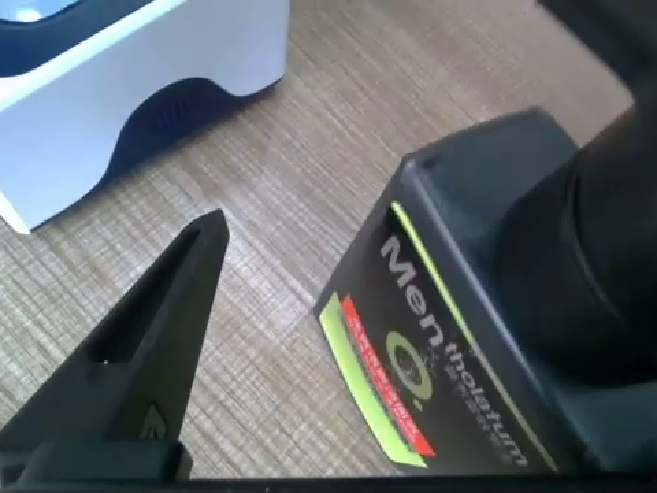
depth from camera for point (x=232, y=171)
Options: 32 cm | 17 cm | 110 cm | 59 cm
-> 17 cm
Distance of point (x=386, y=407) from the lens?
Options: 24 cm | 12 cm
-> 12 cm
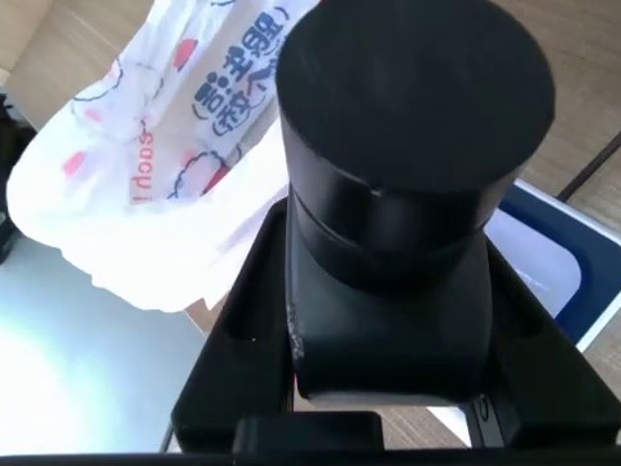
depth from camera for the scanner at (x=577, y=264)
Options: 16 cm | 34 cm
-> 16 cm
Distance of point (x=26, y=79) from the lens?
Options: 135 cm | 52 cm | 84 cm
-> 52 cm
